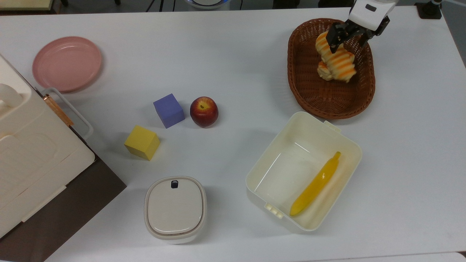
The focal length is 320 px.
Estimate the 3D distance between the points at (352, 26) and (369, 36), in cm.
8.7
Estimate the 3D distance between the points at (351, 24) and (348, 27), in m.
0.008
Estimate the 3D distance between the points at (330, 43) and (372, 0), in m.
0.161
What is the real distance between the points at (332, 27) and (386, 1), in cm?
14.2
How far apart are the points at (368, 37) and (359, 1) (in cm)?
19.1
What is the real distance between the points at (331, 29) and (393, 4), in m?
0.157
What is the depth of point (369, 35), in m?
0.809
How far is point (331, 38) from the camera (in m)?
0.810
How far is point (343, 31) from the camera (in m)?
0.809
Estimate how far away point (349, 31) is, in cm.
78.4
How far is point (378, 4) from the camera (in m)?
0.657
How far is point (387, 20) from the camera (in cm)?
78.0
